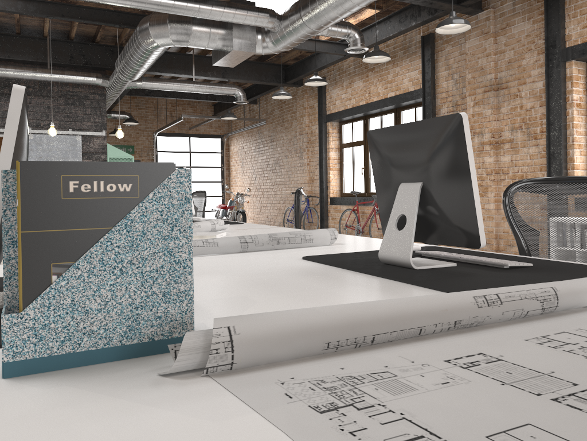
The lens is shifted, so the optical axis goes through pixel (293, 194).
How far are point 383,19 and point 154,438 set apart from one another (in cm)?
878

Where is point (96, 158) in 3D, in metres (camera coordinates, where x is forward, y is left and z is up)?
(10.23, 3.97, 0.72)

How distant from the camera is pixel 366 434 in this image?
1.77 feet

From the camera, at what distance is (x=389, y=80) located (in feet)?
30.2

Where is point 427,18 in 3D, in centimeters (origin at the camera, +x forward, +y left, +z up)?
(754, -200, 261)

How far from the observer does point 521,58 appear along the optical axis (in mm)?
6732

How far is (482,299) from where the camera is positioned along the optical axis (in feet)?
3.13

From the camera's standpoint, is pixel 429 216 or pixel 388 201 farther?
pixel 388 201

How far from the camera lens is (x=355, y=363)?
2.50 ft

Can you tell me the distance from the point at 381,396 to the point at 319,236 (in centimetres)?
178

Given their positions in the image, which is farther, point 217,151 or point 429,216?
point 217,151

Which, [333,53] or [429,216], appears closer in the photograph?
[429,216]

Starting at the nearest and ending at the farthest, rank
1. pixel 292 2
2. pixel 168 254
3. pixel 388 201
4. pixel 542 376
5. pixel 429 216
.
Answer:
pixel 542 376
pixel 168 254
pixel 429 216
pixel 388 201
pixel 292 2

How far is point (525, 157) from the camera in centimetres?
670

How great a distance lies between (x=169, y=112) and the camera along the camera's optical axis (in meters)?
15.9

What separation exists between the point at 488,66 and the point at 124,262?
7303mm

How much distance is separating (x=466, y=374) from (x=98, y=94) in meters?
10.7

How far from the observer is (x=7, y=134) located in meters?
1.03

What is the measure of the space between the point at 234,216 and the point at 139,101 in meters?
5.11

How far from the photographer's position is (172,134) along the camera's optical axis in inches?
630

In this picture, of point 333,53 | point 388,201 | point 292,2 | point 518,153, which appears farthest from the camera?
point 333,53

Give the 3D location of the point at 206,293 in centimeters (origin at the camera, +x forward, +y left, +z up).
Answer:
(132, 23, -26)

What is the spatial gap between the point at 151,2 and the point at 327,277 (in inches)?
204
